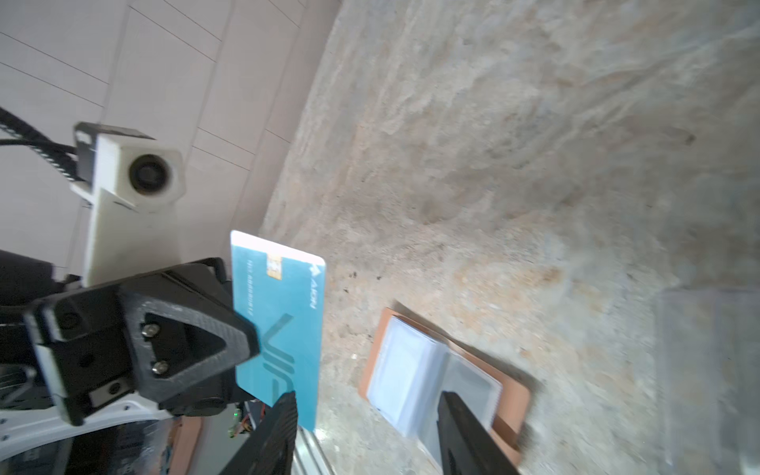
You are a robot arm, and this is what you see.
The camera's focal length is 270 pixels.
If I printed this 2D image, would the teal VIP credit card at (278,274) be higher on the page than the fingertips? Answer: Yes.
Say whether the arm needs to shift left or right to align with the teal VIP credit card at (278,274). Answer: Easy: left.
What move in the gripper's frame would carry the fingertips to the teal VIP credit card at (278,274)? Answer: It's 4.0 cm to the left, 2.7 cm up and 3.8 cm forward in the gripper's frame.
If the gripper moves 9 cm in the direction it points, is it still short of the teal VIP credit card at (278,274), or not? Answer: no
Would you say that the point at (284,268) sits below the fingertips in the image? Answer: No.
